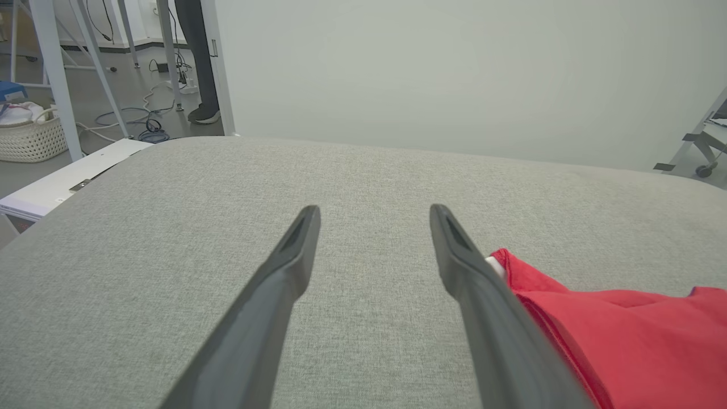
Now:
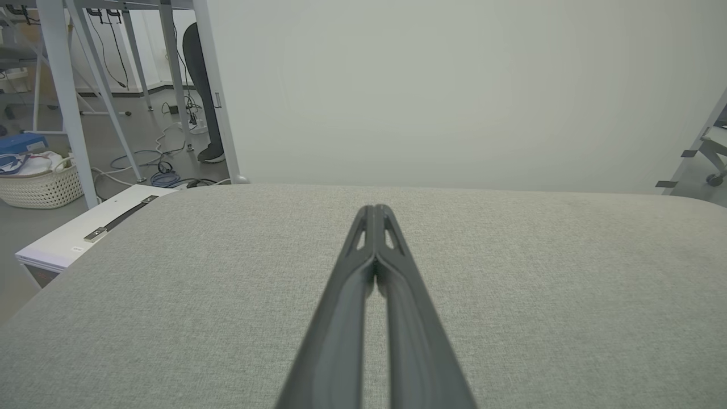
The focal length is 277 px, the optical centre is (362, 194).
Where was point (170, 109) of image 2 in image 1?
[158, 67]
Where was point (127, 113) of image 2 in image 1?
[112, 69]
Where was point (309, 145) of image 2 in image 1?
[310, 103]
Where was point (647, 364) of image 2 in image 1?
hidden
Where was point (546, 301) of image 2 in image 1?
[560, 259]
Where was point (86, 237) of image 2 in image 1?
[71, 189]
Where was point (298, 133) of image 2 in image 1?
[299, 89]
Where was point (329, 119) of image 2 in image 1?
[334, 76]
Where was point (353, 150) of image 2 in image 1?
[356, 112]
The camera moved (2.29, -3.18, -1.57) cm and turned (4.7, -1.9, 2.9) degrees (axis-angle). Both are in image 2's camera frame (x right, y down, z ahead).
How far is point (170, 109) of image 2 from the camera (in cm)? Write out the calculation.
In image 1: (158, 67)
Lens distortion: small
With the camera's turn undone = (158, 67) rotated by (-4.7, 1.9, -2.9) degrees = (173, 106)
Shift in x = 173 − 170 = 3 px, too small to triangulate
Depth ≈ 213.8 cm
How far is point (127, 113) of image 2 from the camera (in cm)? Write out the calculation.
In image 1: (112, 69)
Lens distortion: too large to triangulate
Depth ≈ 206.4 cm
